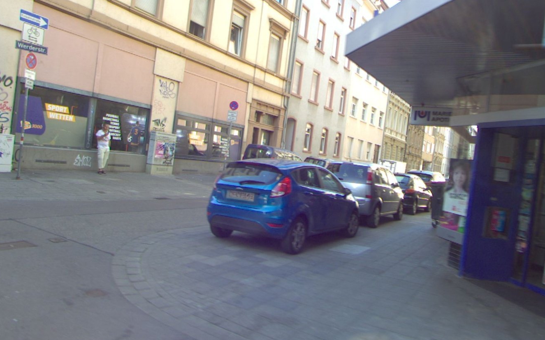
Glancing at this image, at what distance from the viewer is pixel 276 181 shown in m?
6.33

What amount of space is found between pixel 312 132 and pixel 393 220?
16614 millimetres

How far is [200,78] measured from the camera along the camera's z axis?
1822cm

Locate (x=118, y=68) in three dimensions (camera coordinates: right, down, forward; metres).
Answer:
(-5.55, -3.54, 14.57)

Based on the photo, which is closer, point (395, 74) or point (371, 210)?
point (395, 74)

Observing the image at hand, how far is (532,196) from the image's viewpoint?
19.4 ft

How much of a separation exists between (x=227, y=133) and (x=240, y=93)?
2143 mm

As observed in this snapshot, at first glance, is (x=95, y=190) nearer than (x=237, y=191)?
No

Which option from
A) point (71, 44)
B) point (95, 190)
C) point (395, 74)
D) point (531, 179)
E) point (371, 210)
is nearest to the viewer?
point (531, 179)

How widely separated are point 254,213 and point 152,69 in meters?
11.5

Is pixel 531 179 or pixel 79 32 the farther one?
pixel 79 32

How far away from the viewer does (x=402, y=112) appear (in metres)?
48.1

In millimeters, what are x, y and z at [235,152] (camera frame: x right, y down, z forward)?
(-1930, -859, 21184)

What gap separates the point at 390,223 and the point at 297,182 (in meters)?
5.90

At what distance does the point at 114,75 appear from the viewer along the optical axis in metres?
14.5

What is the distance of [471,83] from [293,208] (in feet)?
11.8

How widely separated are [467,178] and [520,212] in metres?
0.90

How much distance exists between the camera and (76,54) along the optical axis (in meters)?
13.2

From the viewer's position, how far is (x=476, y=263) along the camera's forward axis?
5942 millimetres

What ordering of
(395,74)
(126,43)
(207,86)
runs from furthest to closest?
(207,86)
(126,43)
(395,74)

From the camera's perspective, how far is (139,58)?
15.3 m

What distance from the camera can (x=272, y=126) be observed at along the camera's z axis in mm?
24621

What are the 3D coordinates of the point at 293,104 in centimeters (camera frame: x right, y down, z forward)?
(129, -401, 2562)
